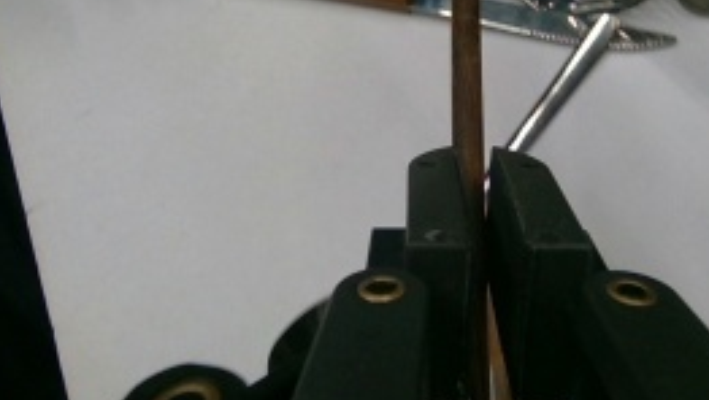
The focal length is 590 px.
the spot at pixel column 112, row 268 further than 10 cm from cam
yes
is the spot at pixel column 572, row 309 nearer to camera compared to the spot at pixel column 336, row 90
yes
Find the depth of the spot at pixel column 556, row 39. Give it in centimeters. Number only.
22.3
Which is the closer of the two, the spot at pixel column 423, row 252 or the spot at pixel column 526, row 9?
spot at pixel column 423, row 252
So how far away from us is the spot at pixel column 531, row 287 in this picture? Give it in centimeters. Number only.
7.3
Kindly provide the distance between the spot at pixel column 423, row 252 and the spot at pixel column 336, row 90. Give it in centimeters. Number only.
16.7
